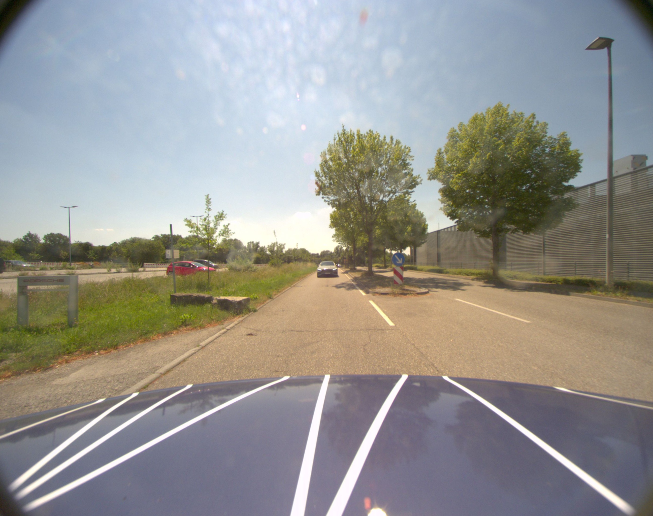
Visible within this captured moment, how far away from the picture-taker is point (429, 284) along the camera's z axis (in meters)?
13.0

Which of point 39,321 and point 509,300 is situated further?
point 509,300

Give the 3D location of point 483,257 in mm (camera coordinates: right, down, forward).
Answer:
(21319, -368, 31457)

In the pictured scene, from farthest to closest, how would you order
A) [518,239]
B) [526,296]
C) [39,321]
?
[518,239], [526,296], [39,321]

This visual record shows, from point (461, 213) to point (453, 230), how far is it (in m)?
26.3

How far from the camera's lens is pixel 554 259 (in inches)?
835

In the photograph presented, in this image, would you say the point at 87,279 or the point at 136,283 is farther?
the point at 87,279

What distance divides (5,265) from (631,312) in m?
48.6

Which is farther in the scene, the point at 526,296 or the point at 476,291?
the point at 476,291

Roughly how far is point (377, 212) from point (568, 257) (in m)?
17.9

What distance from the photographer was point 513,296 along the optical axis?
8.49 metres

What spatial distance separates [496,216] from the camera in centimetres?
1285

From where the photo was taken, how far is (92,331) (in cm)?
476

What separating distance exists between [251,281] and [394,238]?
23693 millimetres

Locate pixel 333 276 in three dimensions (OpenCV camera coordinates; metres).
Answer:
(0.50, 1.43, 21.32)

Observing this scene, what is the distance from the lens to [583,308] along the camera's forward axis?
6475 mm

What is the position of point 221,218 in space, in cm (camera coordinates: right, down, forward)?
(-542, -216, 1165)

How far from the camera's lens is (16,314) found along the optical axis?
18.1 ft

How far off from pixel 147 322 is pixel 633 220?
2744 centimetres

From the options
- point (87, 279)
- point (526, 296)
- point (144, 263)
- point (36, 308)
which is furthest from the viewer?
point (144, 263)

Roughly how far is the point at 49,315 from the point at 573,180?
60.4 feet

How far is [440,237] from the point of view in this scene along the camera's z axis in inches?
1717

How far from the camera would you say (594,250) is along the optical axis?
59.2ft
